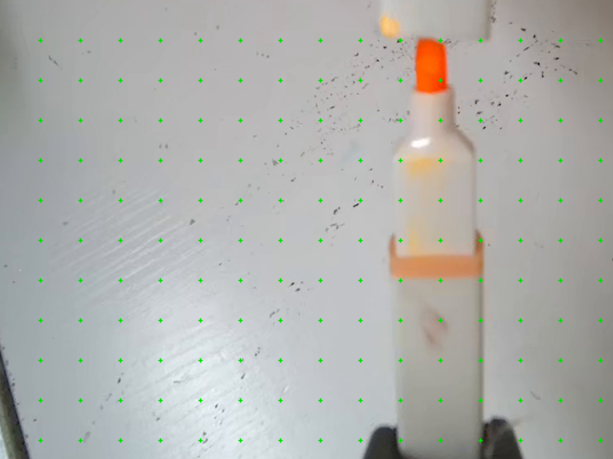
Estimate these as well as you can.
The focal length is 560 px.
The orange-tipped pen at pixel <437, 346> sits 8.4 centimeters from the camera.
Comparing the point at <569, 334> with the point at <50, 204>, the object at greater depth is the point at <50, 204>.
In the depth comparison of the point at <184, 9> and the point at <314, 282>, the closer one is the point at <314, 282>.
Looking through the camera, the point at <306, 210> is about 26.6 centimeters away.
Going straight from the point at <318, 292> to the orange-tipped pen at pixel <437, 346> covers 17.4 centimeters.
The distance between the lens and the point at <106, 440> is 26.9 centimeters.
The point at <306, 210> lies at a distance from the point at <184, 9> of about 12.4 centimeters.
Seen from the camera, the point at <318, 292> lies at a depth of 25.7 centimeters.
